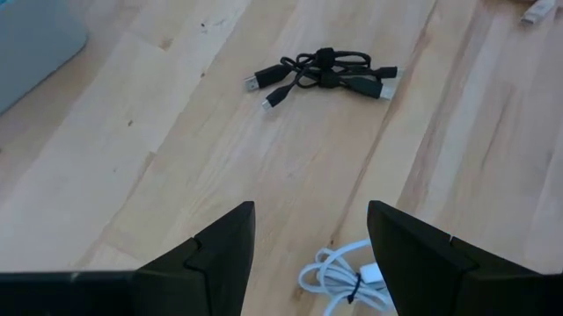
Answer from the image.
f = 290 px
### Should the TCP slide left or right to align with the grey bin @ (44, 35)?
Left.

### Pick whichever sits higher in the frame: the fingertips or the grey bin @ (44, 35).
The grey bin @ (44, 35).

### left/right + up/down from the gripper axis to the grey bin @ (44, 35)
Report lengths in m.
Left by 0.219 m, then up by 0.074 m.

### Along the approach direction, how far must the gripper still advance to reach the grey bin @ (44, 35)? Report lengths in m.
0.171 m.

